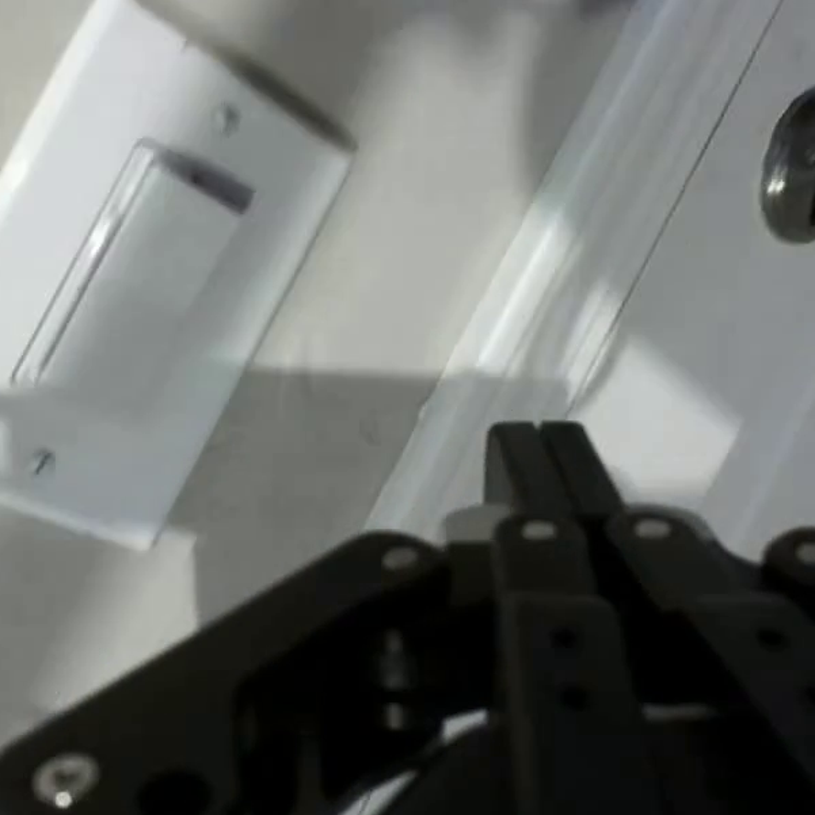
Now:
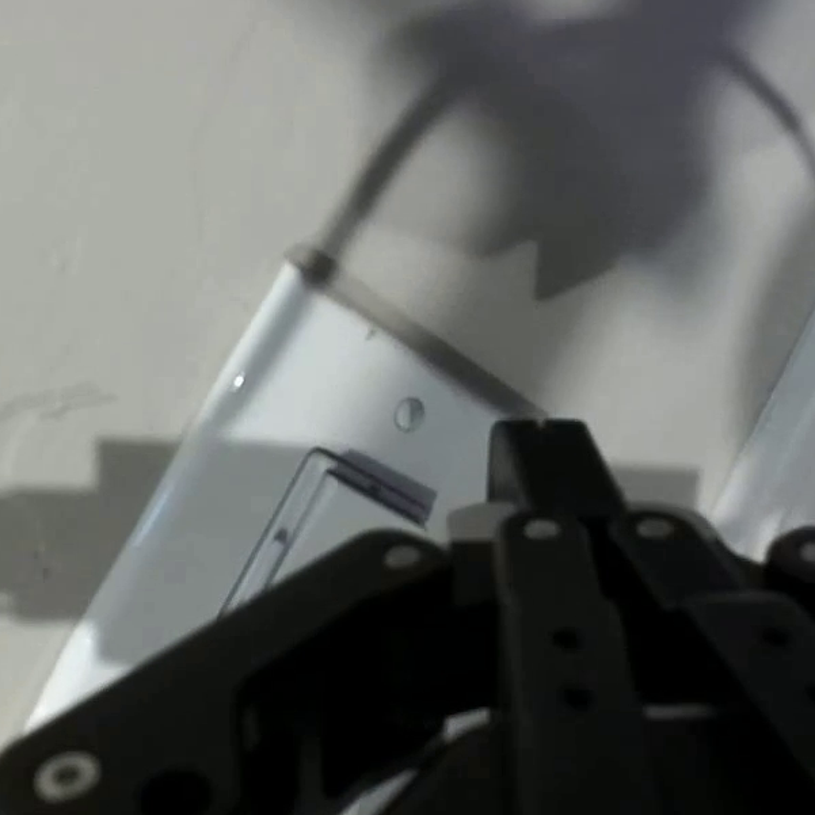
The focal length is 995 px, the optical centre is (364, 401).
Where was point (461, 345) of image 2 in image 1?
[271, 62]
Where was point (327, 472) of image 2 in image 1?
[153, 161]
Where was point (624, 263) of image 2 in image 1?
[420, 7]
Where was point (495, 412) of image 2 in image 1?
[309, 130]
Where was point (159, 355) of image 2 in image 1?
[0, 48]
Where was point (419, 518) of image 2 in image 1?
[237, 211]
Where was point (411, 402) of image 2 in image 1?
[226, 107]
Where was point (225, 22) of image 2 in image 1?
out of view
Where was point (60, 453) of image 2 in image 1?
out of view
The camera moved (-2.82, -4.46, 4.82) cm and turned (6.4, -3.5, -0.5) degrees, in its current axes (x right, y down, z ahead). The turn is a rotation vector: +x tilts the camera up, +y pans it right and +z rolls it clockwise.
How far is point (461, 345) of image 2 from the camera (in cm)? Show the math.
In image 1: (271, 62)
Lens distortion: small
Corrected for the turn = (271, 62) rotated by (-6.4, 3.5, 0.5) degrees = (336, 182)
Shift in y = 182 − 345 = -163 px
Pixels from centre = 182 − 401 = -219 px
Depth = (focal length × move down − pixels from centre × move ahead) ÷ shift = (995 × (-4.46) − (-219) × 4.82) ÷ (-163) = (-4437.7 − (-1055.58)) ÷ (-163) = -3382.12 ÷ (-163) = 20.7 cm
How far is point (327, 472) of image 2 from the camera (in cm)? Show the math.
In image 1: (153, 161)
Lens distortion: small
Corrected for the turn = (153, 161) rotated by (-6.4, 3.5, 0.5) degrees = (221, 276)
Shift in y = 276 − 472 = -196 px
Pixels from centre = 276 − 401 = -125 px
Depth = (focal length × move down − pixels from centre × move ahead) ÷ shift = (995 × (-4.46) − (-125) × 4.82) ÷ (-196) = (-4437.7 − (-602.5)) ÷ (-196) = -3835.2 ÷ (-196) = 19.6 cm
